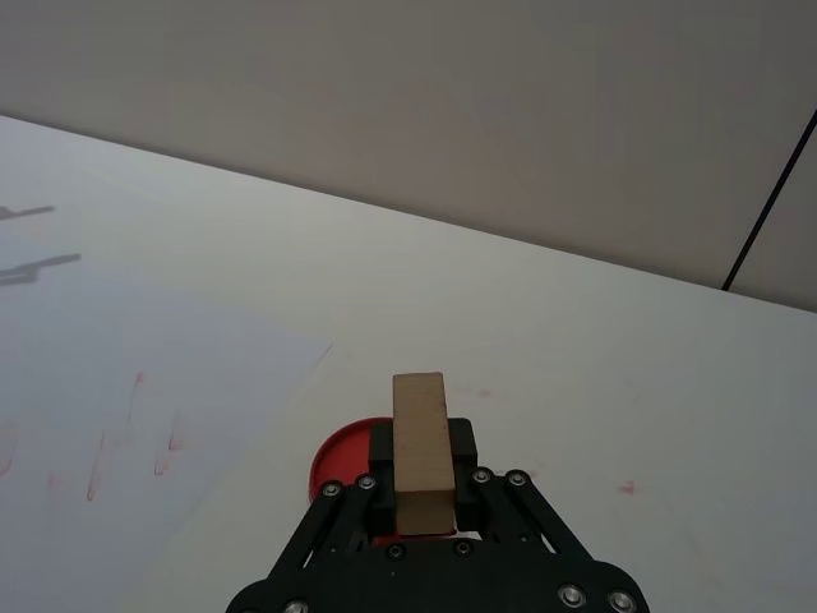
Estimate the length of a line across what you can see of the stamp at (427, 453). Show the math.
True size ~ 1.7 cm
Edges: (393, 455), (450, 452)
Size in pixels = sqrt((450 - 393)**2 + (455 - 452)**2) = 57 px
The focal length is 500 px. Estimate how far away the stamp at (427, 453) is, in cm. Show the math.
Depth = focal length * true size / size in pixels = 500 * 1.7 / 57 = 14.9 cm
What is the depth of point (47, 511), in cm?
21.4
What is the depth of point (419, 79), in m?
0.398
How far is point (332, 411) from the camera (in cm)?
26.3
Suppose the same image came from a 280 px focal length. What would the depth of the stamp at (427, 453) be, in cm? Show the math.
Depth = focal length * true size / size in pixels = 280 * 1.7 / 57 = 8.4 cm
